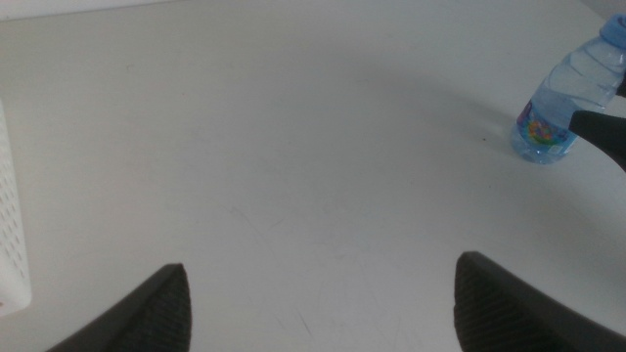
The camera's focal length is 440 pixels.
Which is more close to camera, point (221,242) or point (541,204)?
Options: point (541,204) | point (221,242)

point (221,242)

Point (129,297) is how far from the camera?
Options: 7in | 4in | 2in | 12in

4in

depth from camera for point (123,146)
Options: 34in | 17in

17in

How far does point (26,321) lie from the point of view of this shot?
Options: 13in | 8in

13in

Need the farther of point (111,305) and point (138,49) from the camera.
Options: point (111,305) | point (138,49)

point (138,49)

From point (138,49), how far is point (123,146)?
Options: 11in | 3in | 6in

6in

